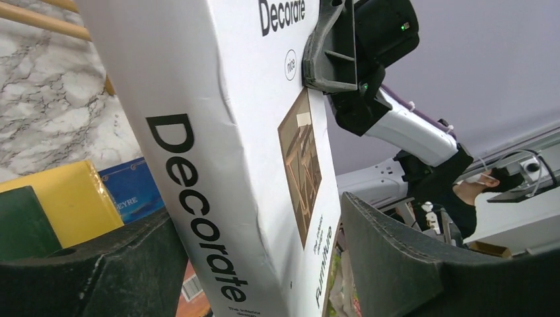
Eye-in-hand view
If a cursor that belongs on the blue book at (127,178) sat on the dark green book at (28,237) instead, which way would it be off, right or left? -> Left
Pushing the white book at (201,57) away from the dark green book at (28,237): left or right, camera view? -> Right
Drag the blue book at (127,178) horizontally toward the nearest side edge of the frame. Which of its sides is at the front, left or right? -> Left
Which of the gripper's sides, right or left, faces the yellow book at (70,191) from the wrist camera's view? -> Left
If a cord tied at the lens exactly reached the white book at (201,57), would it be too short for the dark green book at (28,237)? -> Yes
